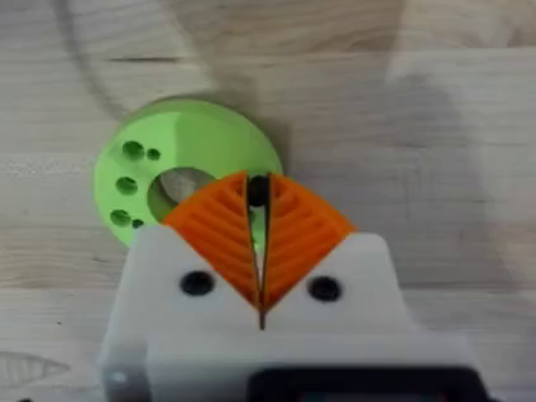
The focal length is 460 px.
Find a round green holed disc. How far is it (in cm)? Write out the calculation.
Position in the image: (183, 132)
Endpoints: (95, 195), (250, 122)
Size in the image = sqrt((250 - 95)^2 + (195 - 122)^2) = 171 px
True size: about 8.0 cm
Distance = focal length * true size / size in the image = 460 * 8.0 / 171 = 21.5 cm
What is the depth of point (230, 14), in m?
0.191
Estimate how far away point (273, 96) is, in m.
0.208
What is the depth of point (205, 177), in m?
0.226
